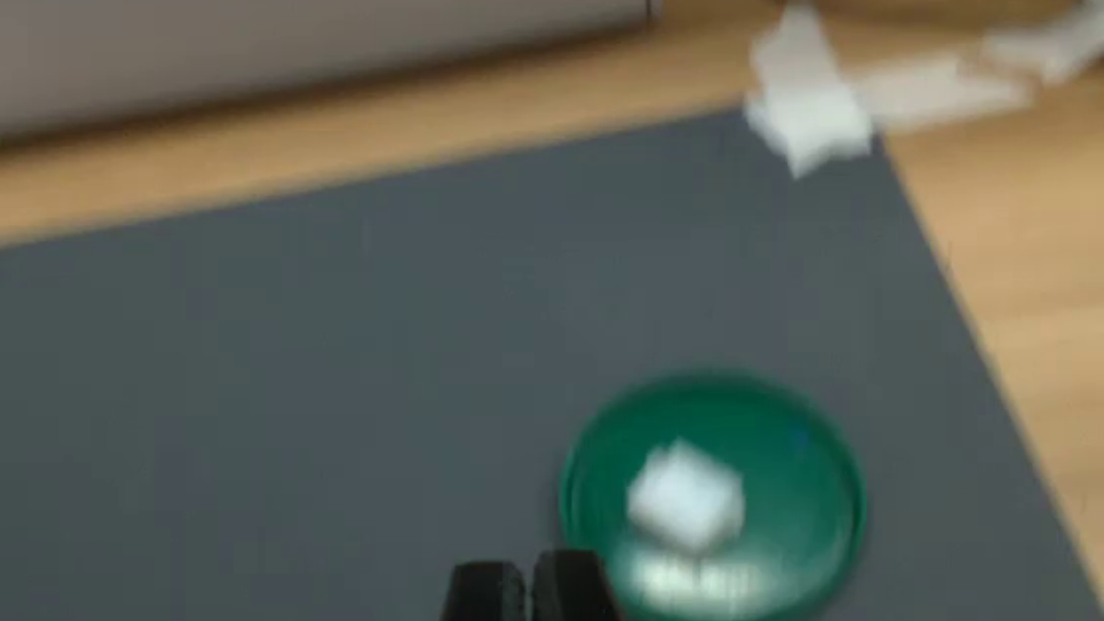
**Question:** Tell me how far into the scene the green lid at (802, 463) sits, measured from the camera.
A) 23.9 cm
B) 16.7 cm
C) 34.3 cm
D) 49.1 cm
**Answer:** C) 34.3 cm

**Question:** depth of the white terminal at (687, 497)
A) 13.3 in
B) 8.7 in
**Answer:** A) 13.3 in

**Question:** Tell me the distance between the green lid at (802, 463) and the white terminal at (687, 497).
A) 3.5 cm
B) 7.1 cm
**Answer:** A) 3.5 cm

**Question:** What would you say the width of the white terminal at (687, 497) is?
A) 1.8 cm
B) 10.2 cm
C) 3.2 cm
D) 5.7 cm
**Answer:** C) 3.2 cm

